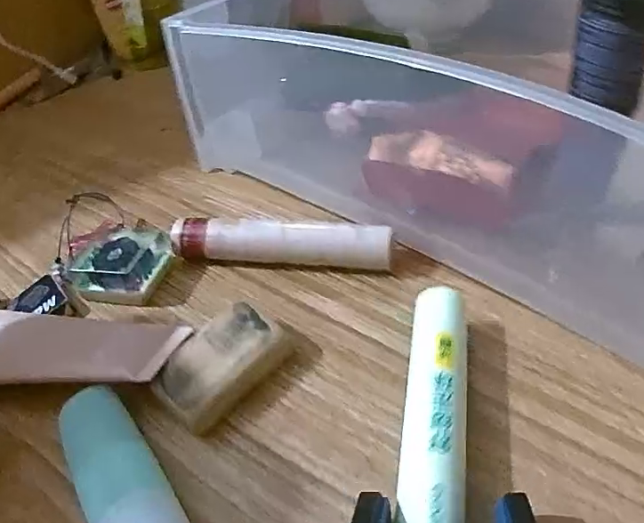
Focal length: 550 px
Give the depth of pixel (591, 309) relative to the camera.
Approximately 144 millimeters.
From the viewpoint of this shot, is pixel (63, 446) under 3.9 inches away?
No.
